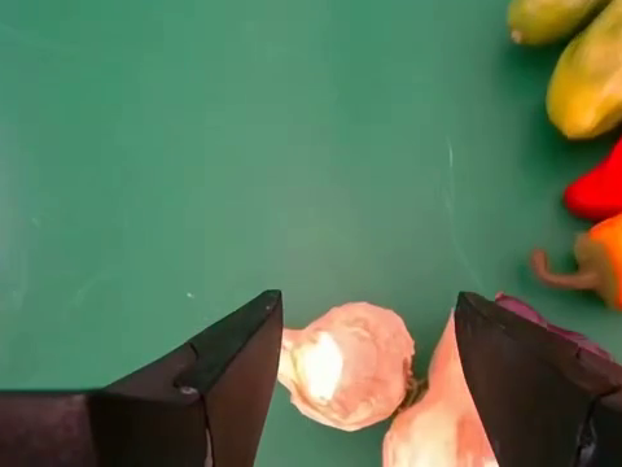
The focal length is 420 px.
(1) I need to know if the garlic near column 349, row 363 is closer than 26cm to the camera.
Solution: yes
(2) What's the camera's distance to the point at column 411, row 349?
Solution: 13.2cm
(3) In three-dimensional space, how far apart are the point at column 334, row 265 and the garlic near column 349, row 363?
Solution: 5.3cm
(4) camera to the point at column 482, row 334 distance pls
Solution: 8.7cm
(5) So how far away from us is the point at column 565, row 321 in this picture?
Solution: 14.7cm
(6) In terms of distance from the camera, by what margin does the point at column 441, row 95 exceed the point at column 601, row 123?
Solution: 4.7cm
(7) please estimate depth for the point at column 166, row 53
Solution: 22.6cm
